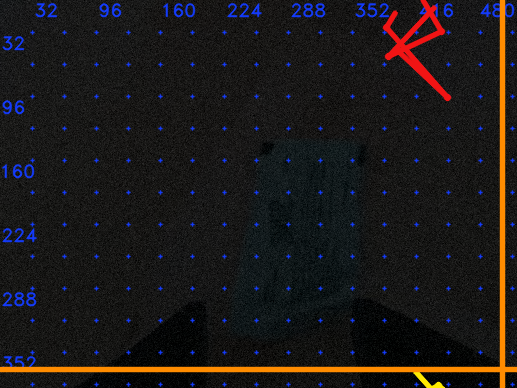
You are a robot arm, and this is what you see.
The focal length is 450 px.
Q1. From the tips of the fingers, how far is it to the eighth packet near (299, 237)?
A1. 21 mm

